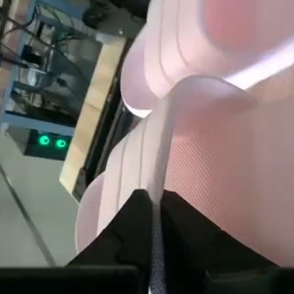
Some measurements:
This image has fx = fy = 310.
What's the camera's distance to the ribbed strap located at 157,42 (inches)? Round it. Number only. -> 8
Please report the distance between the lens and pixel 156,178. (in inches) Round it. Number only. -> 4
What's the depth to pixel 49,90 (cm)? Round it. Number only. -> 253
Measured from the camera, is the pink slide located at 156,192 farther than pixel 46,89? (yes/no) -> no
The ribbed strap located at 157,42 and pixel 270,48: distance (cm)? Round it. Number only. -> 7
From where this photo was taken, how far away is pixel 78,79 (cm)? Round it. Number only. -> 225
